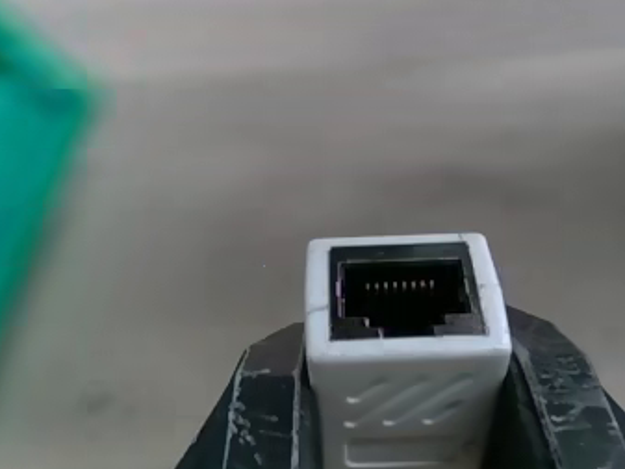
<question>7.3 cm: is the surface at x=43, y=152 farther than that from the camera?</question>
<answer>Yes.</answer>
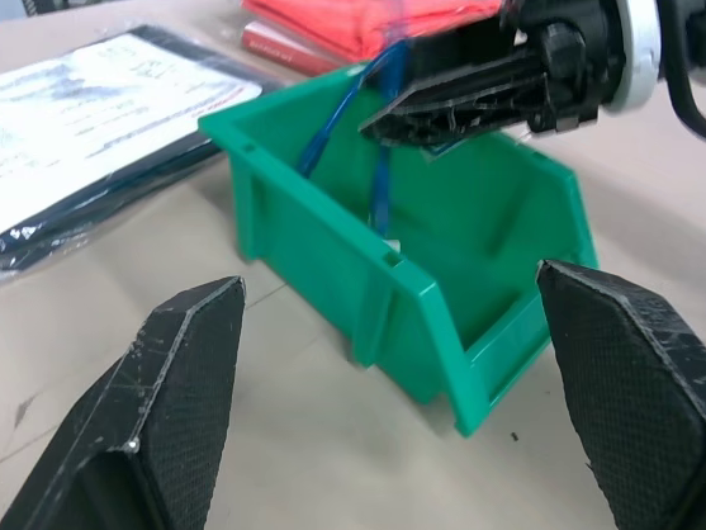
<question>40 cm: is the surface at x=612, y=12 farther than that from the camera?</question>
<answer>No.</answer>
